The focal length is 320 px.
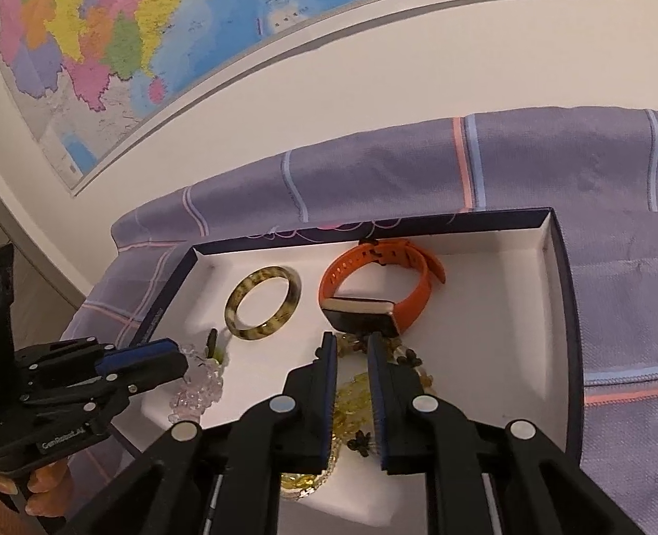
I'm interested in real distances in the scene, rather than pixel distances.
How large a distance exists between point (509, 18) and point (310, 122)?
0.197m

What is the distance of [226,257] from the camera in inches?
11.09

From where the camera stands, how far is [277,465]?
2.48 inches

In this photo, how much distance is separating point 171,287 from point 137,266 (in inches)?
7.39

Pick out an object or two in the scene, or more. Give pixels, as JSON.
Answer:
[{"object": "yellow strand", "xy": [347, 407]}]

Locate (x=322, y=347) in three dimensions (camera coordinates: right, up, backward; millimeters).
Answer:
(-2, -29, -112)

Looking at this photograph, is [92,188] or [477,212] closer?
[477,212]

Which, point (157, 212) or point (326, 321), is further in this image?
point (157, 212)

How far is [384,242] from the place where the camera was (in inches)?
7.77

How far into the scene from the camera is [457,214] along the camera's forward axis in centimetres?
16.8

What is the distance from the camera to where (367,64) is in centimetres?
21.5

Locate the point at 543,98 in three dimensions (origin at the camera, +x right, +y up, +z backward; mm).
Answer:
(162, 130, -178)

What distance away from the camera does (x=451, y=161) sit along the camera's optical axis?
229 millimetres

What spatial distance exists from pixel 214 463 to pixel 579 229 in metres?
0.218

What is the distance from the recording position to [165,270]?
344 millimetres

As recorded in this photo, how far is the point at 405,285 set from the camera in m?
0.188

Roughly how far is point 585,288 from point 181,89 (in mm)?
394

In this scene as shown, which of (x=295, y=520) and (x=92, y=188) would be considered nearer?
(x=295, y=520)
